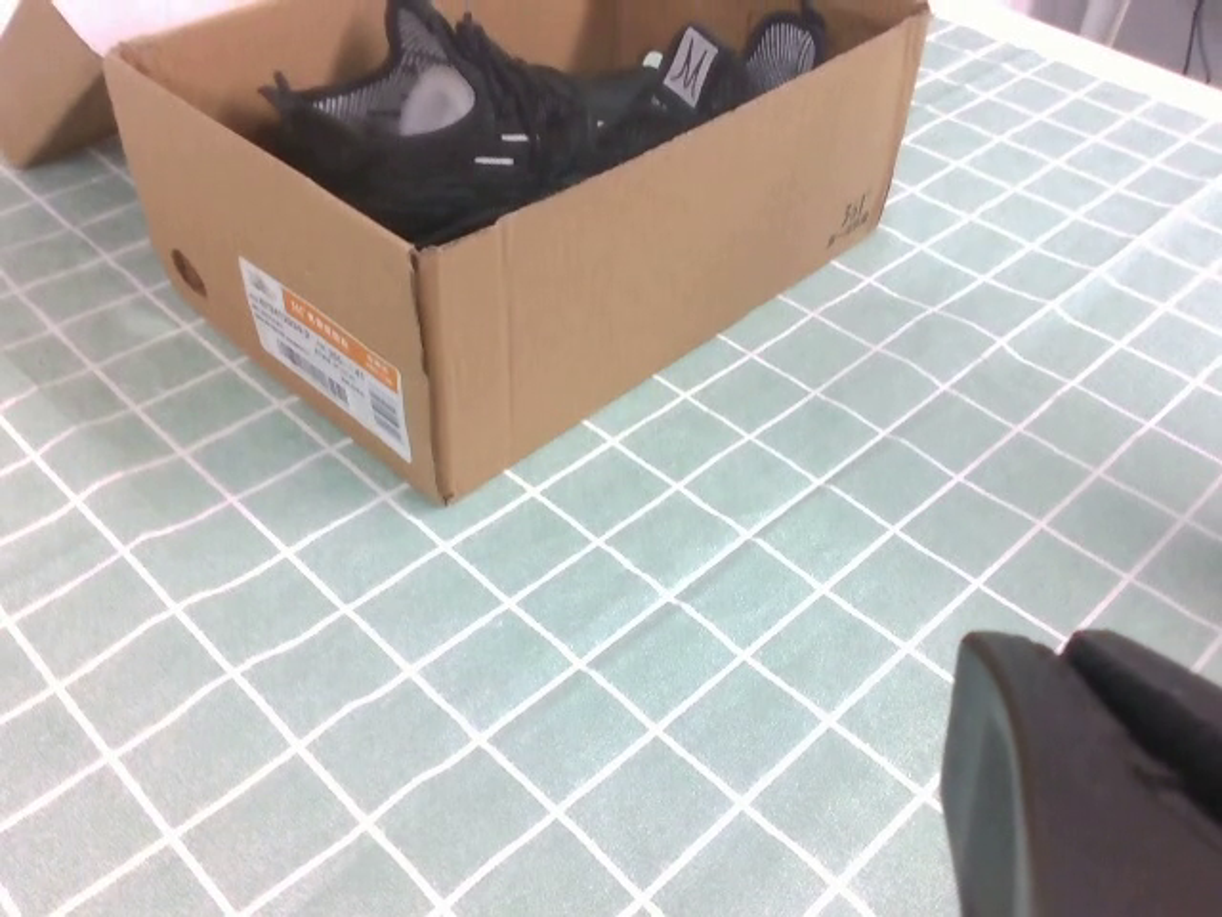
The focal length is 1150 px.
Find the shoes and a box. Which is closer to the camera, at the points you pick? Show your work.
Shoes: pixel (480, 125), depth ≈ 51.1 cm
Box: pixel (631, 268), depth ≈ 46.2 cm
Depths: 46.2 < 51.1
Closer to the camera: box
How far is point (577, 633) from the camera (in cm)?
41.2
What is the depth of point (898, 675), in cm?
40.0
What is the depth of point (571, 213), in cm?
41.8
